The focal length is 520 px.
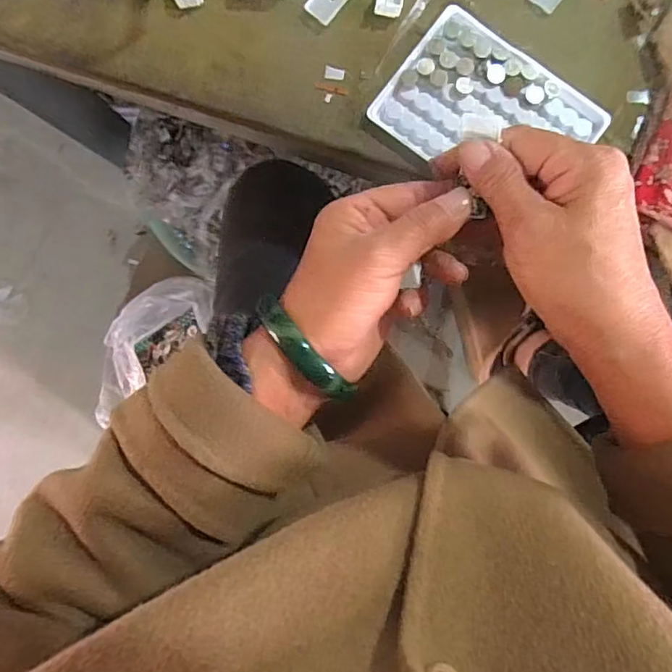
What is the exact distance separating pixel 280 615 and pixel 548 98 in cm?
32.3

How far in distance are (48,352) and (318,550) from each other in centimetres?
107.7

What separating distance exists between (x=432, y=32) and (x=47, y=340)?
1033 millimetres

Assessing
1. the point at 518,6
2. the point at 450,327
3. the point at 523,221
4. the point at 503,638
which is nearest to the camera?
the point at 503,638

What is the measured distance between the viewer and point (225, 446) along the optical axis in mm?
241

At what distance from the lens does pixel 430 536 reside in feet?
0.702

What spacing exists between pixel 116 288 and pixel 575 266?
1.040 meters

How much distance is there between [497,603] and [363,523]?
58mm

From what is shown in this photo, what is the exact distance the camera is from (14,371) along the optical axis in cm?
109.7

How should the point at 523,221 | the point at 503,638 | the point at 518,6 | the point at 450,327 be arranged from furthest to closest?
the point at 450,327 → the point at 518,6 → the point at 523,221 → the point at 503,638

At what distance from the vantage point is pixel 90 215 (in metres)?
1.060

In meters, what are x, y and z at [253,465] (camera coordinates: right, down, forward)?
(-0.039, 0.061, 0.250)

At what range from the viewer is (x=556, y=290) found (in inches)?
8.88

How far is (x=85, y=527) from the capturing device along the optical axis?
25.0 centimetres

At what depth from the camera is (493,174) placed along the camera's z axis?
9.53 inches

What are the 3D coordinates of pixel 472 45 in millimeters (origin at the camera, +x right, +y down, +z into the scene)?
(89, -188, 324)

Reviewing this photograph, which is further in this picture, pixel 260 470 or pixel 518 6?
pixel 518 6

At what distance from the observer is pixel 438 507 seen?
0.733 ft

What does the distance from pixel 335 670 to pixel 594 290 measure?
0.582ft

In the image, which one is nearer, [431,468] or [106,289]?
[431,468]

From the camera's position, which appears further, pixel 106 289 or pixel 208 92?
pixel 106 289

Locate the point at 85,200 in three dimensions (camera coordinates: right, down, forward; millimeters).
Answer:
(-509, -276, 1059)

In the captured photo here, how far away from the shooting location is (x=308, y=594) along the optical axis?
0.192 m
